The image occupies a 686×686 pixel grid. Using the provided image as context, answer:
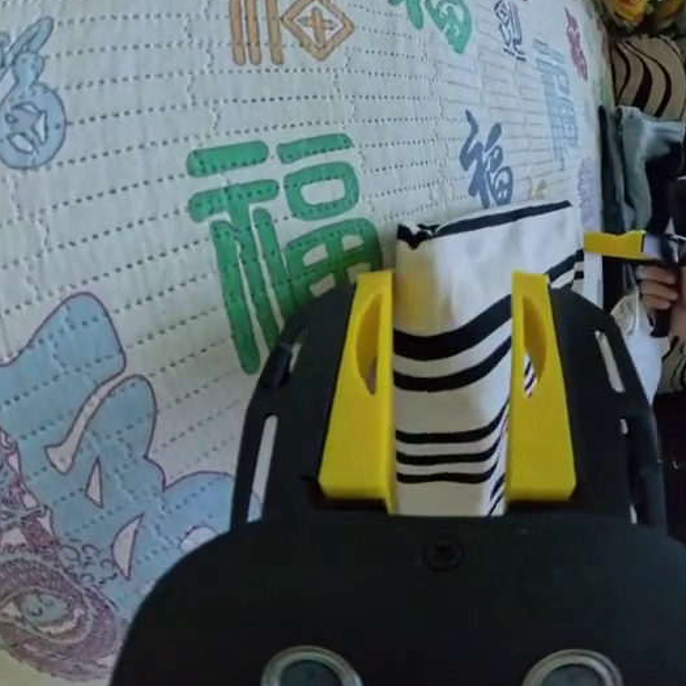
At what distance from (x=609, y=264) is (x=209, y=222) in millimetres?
654

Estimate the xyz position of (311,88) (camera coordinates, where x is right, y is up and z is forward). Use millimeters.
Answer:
(-21, 112, 142)

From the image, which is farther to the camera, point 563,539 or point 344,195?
point 344,195

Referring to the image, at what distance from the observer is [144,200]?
0.118 metres

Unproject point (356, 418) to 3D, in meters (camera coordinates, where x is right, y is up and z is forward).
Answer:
(0.002, -0.017, 0.081)

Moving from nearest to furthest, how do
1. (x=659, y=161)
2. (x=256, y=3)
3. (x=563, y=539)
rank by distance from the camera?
1. (x=563, y=539)
2. (x=256, y=3)
3. (x=659, y=161)

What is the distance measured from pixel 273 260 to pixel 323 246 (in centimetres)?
2.6

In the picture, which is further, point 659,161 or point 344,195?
point 659,161

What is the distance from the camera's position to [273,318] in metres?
0.158

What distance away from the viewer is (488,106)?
22.2 cm

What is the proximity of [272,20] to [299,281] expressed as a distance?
11.9cm

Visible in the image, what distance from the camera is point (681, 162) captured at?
0.409 metres

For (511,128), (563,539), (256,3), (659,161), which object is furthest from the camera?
(659,161)

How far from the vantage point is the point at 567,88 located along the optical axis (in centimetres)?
33.4

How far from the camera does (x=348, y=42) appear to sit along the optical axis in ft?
0.475

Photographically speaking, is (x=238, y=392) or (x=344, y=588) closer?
(x=344, y=588)

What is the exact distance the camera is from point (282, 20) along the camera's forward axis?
0.124m

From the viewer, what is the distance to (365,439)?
7.7 centimetres

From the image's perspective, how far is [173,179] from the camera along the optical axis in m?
0.122

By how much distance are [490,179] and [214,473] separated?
254 millimetres

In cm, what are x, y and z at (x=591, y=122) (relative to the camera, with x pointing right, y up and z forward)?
(38.5, 34.9, 41.7)

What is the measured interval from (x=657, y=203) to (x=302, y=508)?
75.2 centimetres
